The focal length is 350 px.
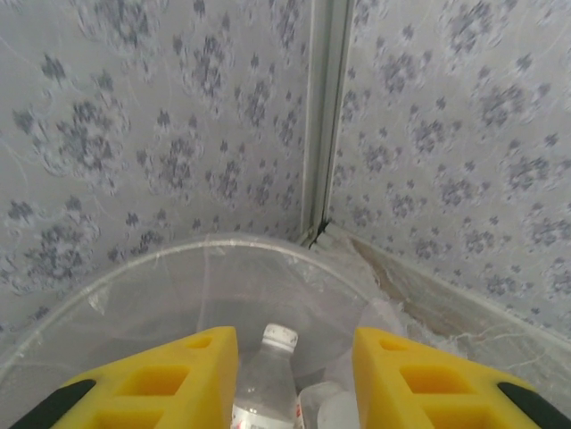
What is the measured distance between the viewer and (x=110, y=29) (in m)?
0.211

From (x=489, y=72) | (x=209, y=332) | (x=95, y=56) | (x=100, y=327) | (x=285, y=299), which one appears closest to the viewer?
(x=209, y=332)

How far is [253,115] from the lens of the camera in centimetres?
37.6

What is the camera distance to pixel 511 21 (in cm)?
31.4

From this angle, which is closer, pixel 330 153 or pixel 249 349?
pixel 249 349

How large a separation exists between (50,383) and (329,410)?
199 millimetres

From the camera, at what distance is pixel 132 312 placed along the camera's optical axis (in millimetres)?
277

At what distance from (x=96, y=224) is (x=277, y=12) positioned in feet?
0.822

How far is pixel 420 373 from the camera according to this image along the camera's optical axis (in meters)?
0.070

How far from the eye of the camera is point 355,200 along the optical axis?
1.926 feet

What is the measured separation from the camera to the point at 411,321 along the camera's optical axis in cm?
51.9

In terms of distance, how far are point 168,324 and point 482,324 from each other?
1.467ft

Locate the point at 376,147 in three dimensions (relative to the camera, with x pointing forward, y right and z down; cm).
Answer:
(49.3, 12.1, -9.6)

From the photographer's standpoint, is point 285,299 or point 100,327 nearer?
point 100,327

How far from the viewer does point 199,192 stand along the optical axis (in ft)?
1.165

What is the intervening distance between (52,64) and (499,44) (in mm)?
368

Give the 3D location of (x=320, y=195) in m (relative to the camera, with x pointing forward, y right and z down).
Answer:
(0.606, 0.053, -0.034)
